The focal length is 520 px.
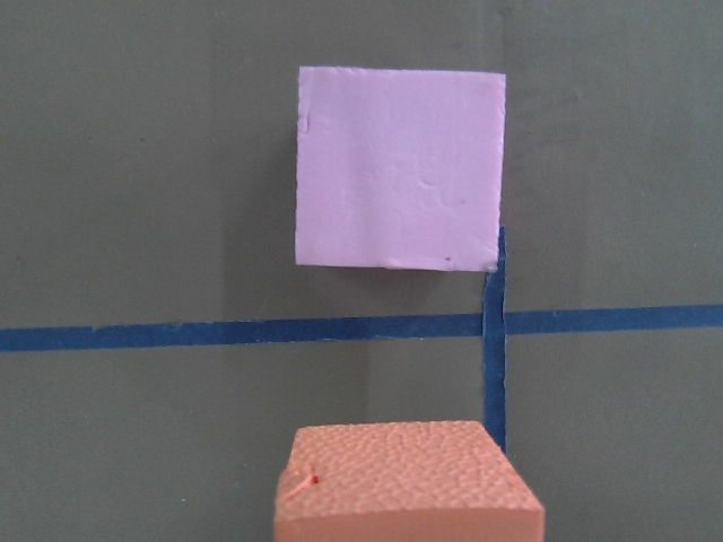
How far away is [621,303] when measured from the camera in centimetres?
22.4

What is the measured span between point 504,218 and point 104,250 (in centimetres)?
16.6

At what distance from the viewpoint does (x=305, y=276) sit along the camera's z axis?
21.9 centimetres

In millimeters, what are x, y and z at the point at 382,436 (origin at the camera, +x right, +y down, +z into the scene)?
(5, 43, 137)

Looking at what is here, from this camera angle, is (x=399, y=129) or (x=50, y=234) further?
(x=50, y=234)

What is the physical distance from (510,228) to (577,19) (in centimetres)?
8.9

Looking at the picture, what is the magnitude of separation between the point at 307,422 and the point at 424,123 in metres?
0.133

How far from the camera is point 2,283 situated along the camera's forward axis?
214 millimetres

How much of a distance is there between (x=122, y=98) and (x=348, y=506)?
0.600 ft

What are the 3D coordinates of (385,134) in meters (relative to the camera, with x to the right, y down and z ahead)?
(0.007, -0.042, 0.158)

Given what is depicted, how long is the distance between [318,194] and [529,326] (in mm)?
116

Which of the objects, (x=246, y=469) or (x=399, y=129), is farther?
(x=246, y=469)

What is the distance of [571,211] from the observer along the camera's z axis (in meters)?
0.220

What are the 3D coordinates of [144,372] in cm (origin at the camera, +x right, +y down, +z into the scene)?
(-9.1, 4.1, 21.9)

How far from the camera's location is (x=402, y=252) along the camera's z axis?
16.0 centimetres

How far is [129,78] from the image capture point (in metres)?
0.210

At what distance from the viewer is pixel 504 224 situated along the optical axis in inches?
8.65

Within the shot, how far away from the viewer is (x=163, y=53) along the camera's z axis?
0.688 feet

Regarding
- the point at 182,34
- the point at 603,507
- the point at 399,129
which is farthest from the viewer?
the point at 603,507

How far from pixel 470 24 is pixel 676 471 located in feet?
0.694

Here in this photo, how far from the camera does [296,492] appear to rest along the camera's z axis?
0.112 meters

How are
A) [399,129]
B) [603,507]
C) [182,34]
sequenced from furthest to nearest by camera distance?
[603,507] → [182,34] → [399,129]

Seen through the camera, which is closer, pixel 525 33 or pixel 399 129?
pixel 399 129
